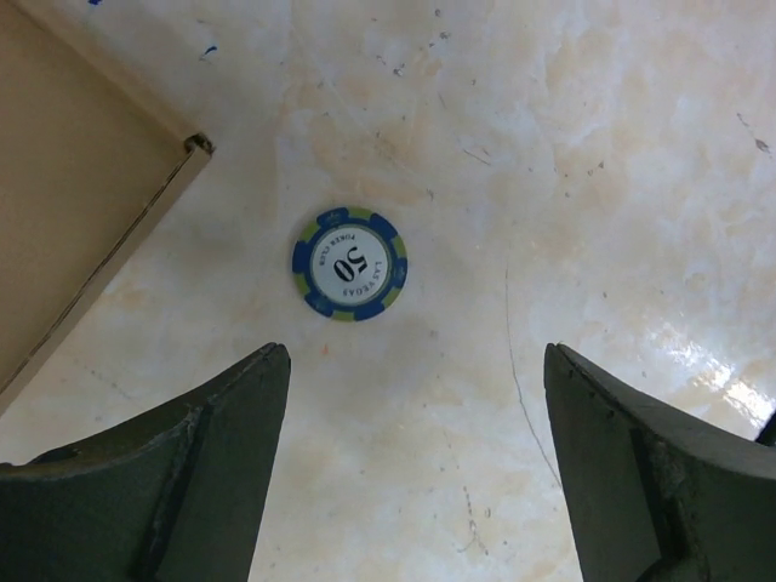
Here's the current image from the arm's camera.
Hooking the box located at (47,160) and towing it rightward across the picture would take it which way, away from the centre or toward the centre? toward the centre
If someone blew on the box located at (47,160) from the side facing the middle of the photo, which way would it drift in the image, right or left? left
